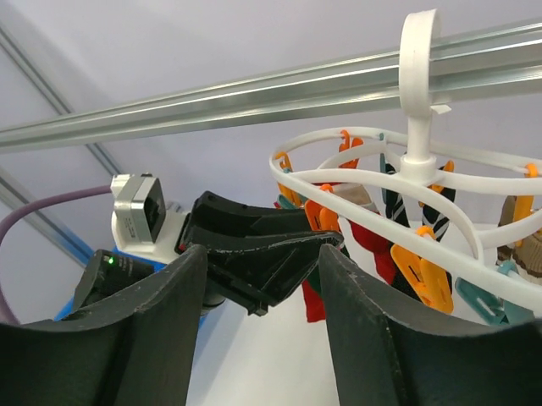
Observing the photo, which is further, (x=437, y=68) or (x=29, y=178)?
(x=29, y=178)

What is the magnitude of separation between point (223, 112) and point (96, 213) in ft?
2.74

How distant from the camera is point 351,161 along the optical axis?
295 millimetres

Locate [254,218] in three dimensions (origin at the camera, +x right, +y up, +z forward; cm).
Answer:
(-1.5, -1.1, 29.4)

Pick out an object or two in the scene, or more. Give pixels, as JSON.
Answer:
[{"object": "ring", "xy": [373, 182]}]

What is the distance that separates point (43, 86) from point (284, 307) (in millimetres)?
792

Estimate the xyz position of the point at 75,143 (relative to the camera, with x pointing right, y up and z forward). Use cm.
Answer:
(-24.1, 7.7, 40.7)

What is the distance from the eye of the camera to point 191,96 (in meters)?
0.29

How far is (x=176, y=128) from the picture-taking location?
314 millimetres

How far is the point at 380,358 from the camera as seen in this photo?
0.231 feet

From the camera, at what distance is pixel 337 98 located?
231mm

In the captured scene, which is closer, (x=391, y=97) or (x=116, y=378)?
(x=116, y=378)

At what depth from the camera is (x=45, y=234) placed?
2.330 ft

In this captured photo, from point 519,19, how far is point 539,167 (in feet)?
1.02

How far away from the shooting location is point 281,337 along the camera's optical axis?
645 mm

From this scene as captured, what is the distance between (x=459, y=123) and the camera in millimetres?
533

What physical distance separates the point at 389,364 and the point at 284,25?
21.87 inches

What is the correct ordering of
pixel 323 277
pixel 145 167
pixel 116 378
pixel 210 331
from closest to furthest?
1. pixel 116 378
2. pixel 323 277
3. pixel 210 331
4. pixel 145 167
